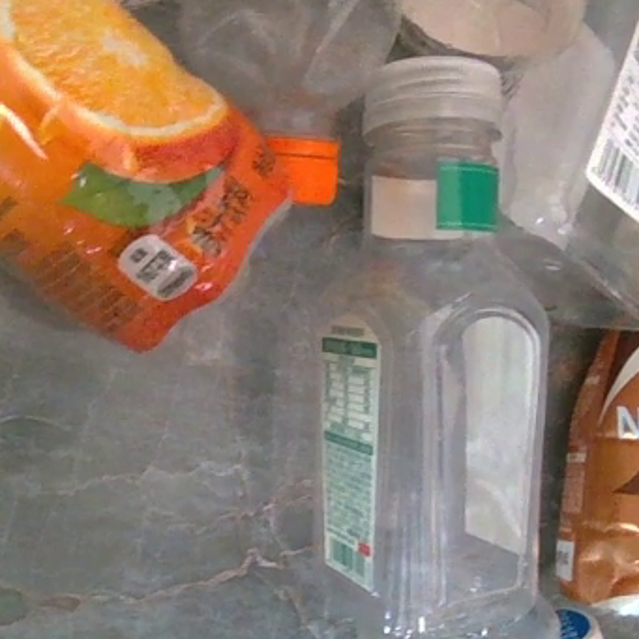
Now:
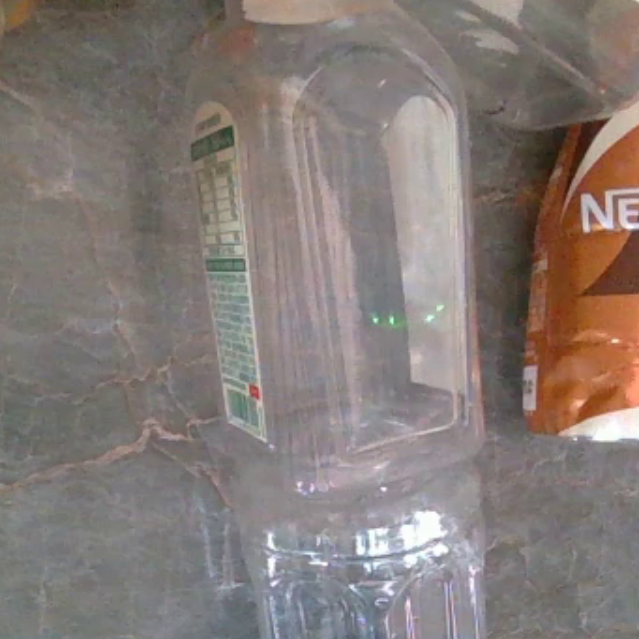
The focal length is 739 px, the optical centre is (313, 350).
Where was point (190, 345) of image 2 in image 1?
[291, 488]
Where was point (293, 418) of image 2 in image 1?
[397, 575]
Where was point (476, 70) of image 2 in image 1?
[540, 279]
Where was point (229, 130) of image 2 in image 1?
[372, 345]
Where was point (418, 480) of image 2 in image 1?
[486, 630]
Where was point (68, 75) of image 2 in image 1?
hidden
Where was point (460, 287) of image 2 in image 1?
[531, 475]
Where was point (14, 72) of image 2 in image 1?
hidden
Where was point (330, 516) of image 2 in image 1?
out of view
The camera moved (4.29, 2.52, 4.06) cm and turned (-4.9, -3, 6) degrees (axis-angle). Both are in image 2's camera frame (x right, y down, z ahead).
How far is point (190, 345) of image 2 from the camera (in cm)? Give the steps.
Same point in image 1: (291, 488)
Lens distortion: small
Corrected for the turn = (291, 488) rotated by (4.9, 3, -6) degrees = (341, 423)
Shift in x = 341 - 190 = 151 px
Pixels from centre = 341 - 313 = 28 px
Depth = (focal length * move right - pixels from centre * move ahead) / shift = (739 * 4.29 - 28 * 4.06) / 151 = (3170.31 - 113.68) / 151 = 3056.63 / 151 = 20.2 cm
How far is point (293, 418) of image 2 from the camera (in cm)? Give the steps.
Same point in image 1: (397, 575)
Lens distortion: small
Corrected for the turn = (397, 575) rotated by (4.9, 3, -6) degrees = (454, 497)
Shift in x = 454 - 293 = 161 px
Pixels from centre = 454 - 313 = 141 px
Depth = (focal length * move right - pixels from centre * move ahead) / shift = (739 * 4.29 - 141 * 4.06) / 161 = (3170.31 - 572.46) / 161 = 2597.85 / 161 = 16.1 cm
